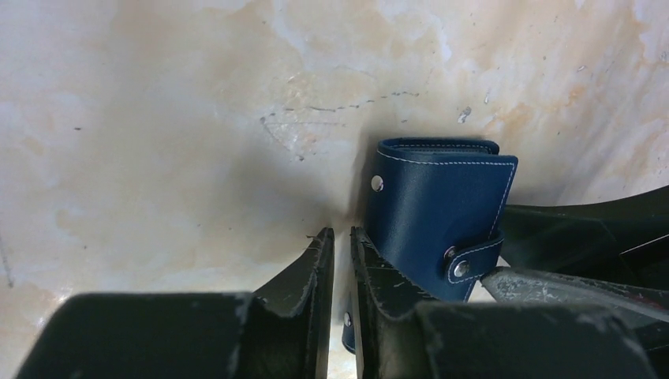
Prompt: Could you estimate how far the spot at pixel (601, 118) is from the camera (m)? Answer in JSON.
Response: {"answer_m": 0.216}

Prompt: how far behind the spot at pixel (341, 120), depth-wise, is the spot at pixel (494, 243) (m)? Answer in JSON.
Response: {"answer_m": 0.039}

Prompt: Is the spot at pixel (304, 58) more than 0.07 metres from where the picture was taken? Answer in JSON.
Response: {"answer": true}

Prompt: Does the spot at pixel (294, 138) fall at a range of less than 0.06 metres from the camera? Answer in JSON.
Response: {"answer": false}

Prompt: Please give distance of the spot at pixel (304, 58) from the spot at pixel (341, 120). [m] Answer in JSON.
Response: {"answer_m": 0.027}

